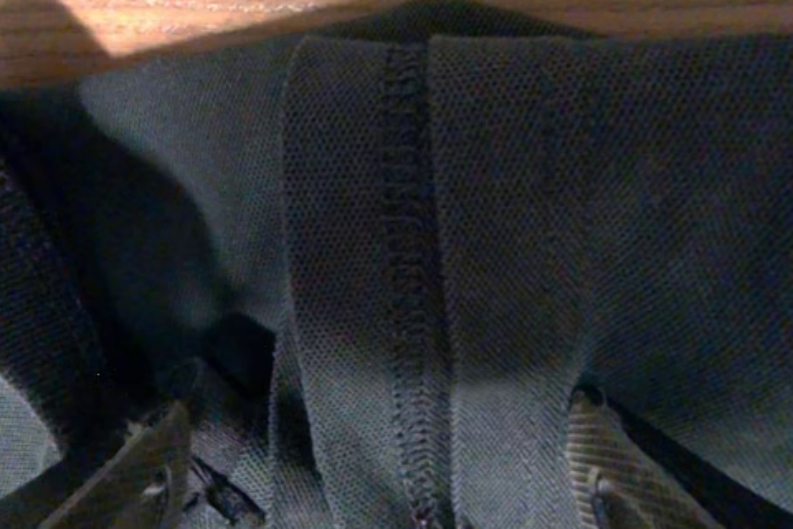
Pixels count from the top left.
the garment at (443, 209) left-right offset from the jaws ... right: 1 centimeter
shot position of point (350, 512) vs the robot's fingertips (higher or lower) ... lower
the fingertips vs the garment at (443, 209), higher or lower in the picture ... lower
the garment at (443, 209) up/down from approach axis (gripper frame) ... up: 4.1 cm
